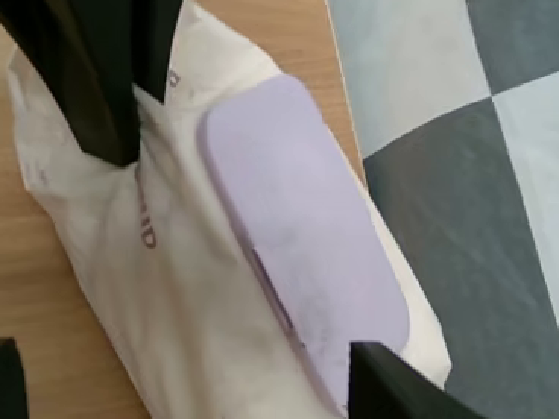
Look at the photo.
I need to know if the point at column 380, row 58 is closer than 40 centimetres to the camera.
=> Yes
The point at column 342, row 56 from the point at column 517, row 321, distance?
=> 18.1 centimetres
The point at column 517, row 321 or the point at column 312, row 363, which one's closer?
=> The point at column 312, row 363
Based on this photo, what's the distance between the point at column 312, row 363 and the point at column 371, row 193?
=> 17.4 centimetres
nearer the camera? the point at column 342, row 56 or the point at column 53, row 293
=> The point at column 53, row 293
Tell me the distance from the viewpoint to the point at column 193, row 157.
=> 17.2 centimetres
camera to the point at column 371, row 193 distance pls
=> 33.6 centimetres
